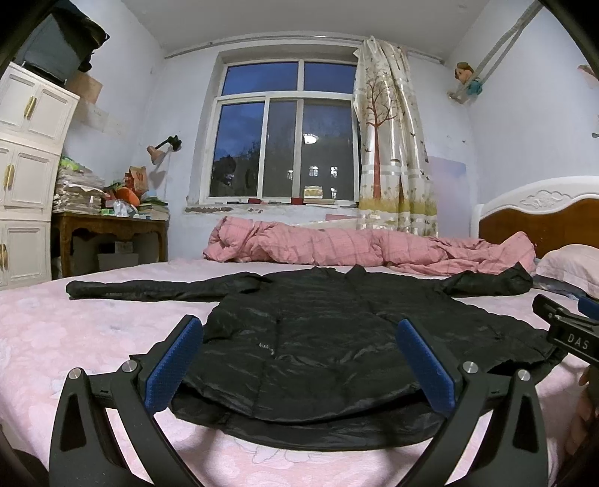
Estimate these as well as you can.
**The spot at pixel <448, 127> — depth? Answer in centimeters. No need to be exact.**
Approximately 145cm.

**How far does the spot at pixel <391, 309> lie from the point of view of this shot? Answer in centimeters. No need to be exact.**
Approximately 41cm.

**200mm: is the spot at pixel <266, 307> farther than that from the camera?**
Yes.

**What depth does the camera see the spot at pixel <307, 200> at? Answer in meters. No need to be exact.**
Approximately 1.56m.

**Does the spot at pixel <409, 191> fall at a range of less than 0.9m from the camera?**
No.

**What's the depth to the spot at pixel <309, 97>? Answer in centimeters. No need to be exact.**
Approximately 166cm.

